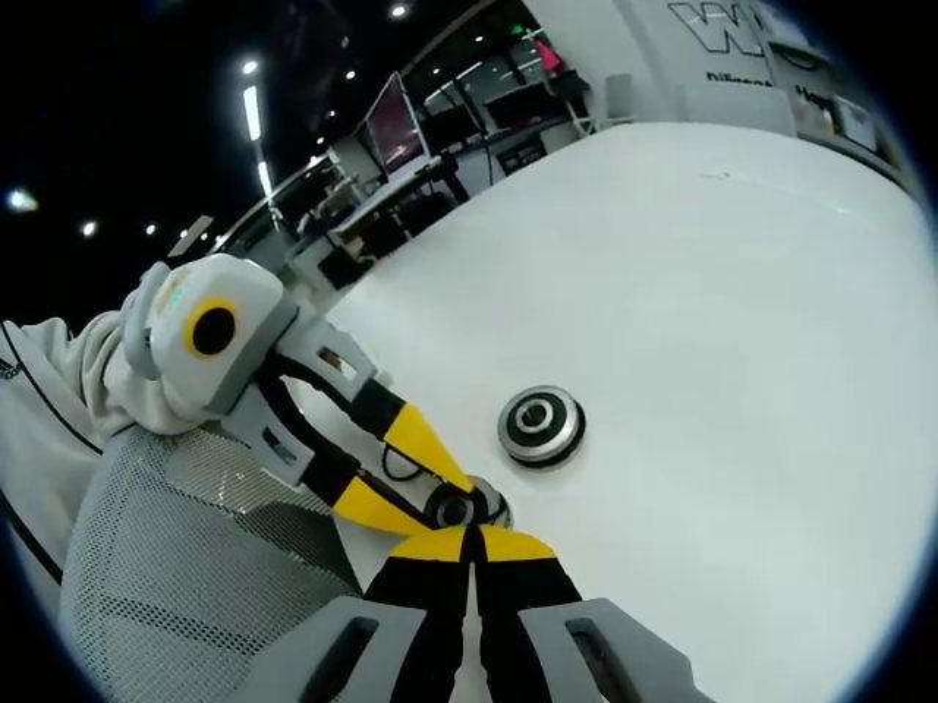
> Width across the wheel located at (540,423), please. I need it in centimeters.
4 centimeters
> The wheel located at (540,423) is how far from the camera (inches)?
6 inches
